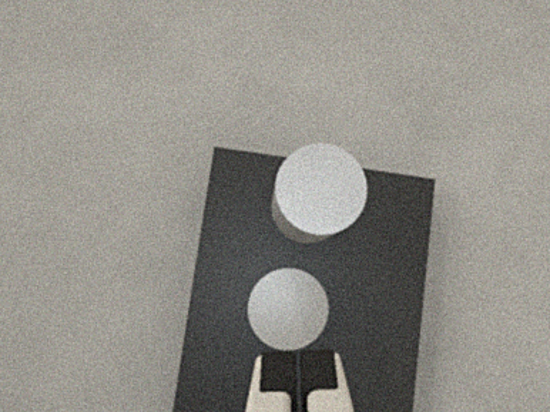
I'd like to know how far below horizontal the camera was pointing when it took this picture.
about 83 deg

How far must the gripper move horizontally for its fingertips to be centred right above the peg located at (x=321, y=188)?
about 58 mm

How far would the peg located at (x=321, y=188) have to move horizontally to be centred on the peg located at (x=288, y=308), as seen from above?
about 44 mm

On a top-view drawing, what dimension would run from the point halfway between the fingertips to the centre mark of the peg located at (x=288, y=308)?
about 14 mm

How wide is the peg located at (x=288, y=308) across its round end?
about 33 mm

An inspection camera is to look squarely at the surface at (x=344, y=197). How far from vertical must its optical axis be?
about 0 deg

